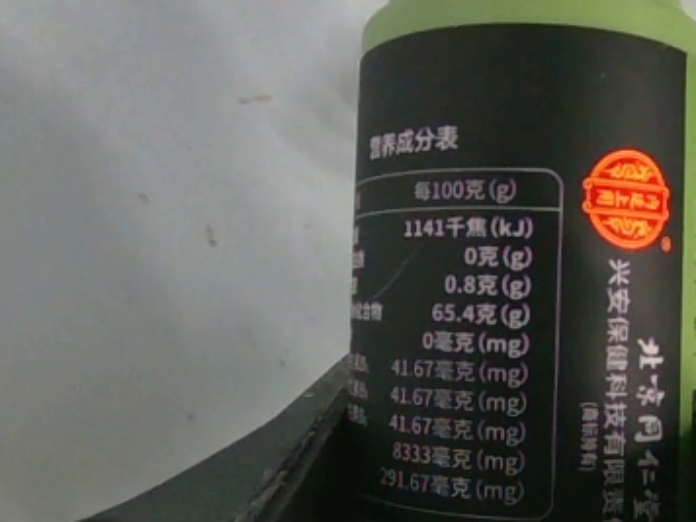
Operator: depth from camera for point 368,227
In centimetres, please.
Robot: The camera is 10.9 cm from point 368,227.
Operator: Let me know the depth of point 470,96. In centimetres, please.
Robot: Close to 9.8 cm.
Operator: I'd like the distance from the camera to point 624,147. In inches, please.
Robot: About 3.8 in.
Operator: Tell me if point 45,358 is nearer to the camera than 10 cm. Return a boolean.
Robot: false
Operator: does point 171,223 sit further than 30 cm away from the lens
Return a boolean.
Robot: false
